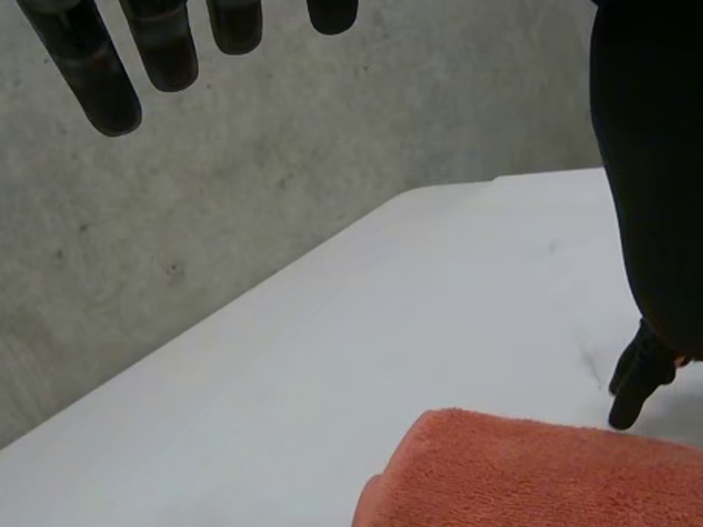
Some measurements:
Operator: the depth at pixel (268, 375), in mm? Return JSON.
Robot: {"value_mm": 559}
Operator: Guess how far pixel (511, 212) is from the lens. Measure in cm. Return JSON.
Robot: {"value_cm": 73.7}
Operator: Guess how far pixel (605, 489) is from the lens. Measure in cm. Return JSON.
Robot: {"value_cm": 28.2}
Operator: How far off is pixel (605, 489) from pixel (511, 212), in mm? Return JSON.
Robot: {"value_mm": 491}
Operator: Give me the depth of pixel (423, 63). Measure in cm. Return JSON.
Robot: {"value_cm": 105.1}
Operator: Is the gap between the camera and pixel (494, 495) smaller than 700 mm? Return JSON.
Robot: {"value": true}
